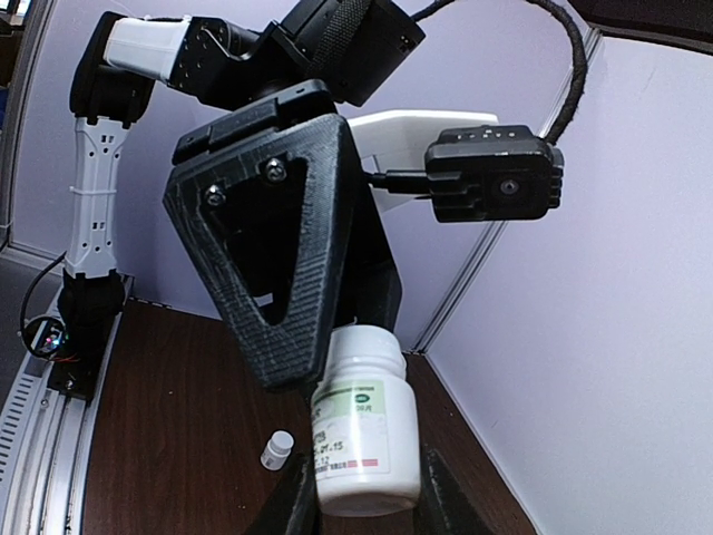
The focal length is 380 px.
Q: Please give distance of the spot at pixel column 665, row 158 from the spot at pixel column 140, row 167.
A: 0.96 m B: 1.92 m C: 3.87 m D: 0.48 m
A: A
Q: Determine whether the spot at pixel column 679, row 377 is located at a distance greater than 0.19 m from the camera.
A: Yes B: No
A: A
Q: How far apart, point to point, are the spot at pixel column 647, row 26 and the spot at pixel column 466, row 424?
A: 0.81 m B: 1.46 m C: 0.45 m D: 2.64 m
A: D
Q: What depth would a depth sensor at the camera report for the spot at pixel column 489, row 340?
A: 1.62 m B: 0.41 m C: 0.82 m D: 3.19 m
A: C
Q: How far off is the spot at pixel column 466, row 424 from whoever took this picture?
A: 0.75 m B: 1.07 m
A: A
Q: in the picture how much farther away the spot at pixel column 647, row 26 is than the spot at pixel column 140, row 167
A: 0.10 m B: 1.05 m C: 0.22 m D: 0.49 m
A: B
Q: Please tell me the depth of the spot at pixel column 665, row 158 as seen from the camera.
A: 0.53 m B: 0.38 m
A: A
